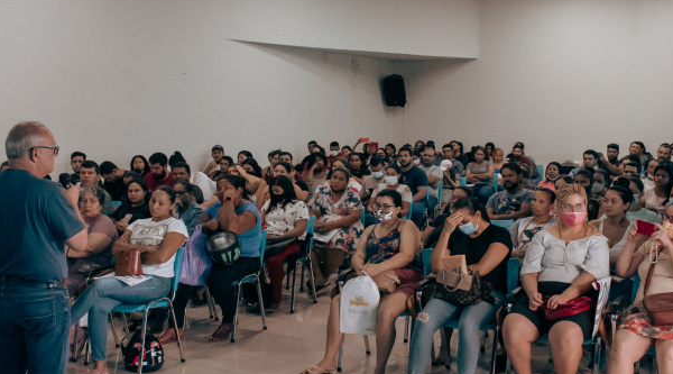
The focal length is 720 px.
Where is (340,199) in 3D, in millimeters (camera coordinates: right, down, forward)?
(36, 115, 6662)

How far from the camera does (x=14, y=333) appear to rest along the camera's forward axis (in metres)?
3.03

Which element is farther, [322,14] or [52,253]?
[322,14]

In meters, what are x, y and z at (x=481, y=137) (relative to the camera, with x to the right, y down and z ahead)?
(3.22, -1.09, 16.12)

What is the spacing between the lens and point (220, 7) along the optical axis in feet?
37.9

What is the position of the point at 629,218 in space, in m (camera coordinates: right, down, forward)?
(2.25, 0.24, 5.58)

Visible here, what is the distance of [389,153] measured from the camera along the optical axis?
13987mm

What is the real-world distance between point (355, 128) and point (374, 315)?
35.9ft

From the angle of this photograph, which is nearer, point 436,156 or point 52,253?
point 52,253

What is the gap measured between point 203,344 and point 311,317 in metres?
1.10

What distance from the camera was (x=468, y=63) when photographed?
634 inches

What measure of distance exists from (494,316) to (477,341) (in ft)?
0.88

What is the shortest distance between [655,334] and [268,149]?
378 inches

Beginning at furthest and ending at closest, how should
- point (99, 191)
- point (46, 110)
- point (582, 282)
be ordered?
point (46, 110), point (99, 191), point (582, 282)

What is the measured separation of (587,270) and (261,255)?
8.74 ft

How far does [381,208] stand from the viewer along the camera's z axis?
4.80 metres

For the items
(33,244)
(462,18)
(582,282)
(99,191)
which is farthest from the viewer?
(462,18)

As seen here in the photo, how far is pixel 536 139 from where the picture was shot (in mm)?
15458

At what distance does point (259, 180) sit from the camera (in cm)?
809

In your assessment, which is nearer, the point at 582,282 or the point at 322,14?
the point at 582,282

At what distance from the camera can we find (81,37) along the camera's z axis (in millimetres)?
9600

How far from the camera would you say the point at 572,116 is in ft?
49.5

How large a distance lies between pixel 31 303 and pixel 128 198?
3.50 metres
